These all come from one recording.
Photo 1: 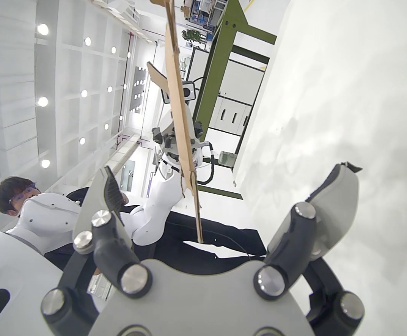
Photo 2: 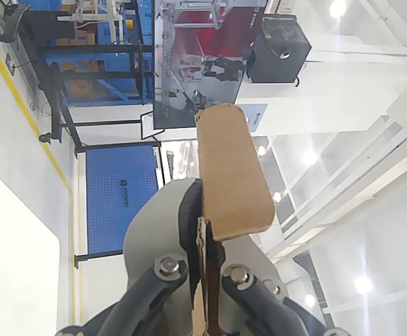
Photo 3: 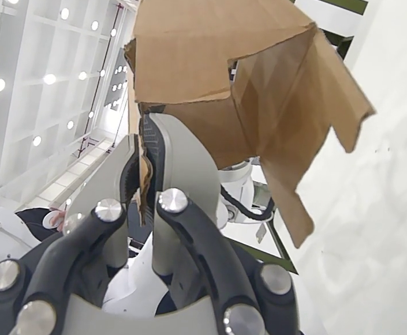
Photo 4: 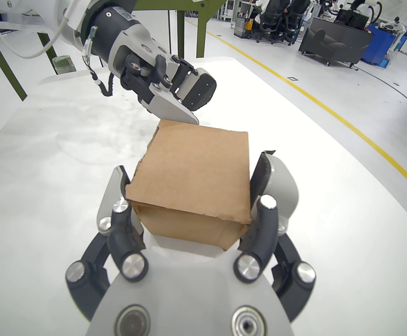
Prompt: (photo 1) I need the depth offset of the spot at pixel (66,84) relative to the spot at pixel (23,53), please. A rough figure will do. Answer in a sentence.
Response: Along the optical axis, the spot at pixel (66,84) lies beyond the spot at pixel (23,53) by 127 centimetres.

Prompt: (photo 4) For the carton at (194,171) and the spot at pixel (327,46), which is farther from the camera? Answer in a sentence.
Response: Of the pair the carton at (194,171) and the spot at pixel (327,46), the one farther out is the spot at pixel (327,46).

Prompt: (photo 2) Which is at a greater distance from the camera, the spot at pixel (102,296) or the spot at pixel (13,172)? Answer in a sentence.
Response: Looking at the spot at pixel (102,296) and the spot at pixel (13,172), the one further back is the spot at pixel (102,296).

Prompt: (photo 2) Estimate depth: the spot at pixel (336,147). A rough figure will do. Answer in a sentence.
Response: From the lens, the spot at pixel (336,147) is about 510 centimetres away.

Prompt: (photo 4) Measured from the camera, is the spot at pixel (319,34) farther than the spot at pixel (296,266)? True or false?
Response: true

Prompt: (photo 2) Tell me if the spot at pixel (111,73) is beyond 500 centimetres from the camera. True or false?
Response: false

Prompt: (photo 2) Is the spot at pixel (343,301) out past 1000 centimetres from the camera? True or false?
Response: false

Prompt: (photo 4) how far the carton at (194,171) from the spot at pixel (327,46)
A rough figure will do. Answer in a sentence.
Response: A string stretched from the carton at (194,171) to the spot at pixel (327,46) would measure 387 centimetres.

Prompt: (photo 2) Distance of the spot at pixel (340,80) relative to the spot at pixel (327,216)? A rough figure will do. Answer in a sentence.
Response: The estimated distance from the spot at pixel (340,80) to the spot at pixel (327,216) is 250 centimetres.

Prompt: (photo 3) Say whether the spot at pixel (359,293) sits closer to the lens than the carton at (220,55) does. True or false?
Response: false

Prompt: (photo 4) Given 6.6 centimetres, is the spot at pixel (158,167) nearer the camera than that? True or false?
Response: false

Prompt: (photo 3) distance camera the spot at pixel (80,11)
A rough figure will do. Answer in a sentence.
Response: The spot at pixel (80,11) has a depth from the camera of 616 centimetres.

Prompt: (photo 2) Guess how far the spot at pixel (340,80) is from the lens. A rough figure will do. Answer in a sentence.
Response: From the lens, the spot at pixel (340,80) is about 349 centimetres away.

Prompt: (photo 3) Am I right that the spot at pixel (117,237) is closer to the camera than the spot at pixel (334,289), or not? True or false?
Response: true

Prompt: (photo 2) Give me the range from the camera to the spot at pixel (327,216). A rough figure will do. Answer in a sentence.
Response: The photo places the spot at pixel (327,216) at a depth of 494 centimetres.

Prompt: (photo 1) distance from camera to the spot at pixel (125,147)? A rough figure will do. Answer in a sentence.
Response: Measured from the camera, the spot at pixel (125,147) is 666 centimetres away.

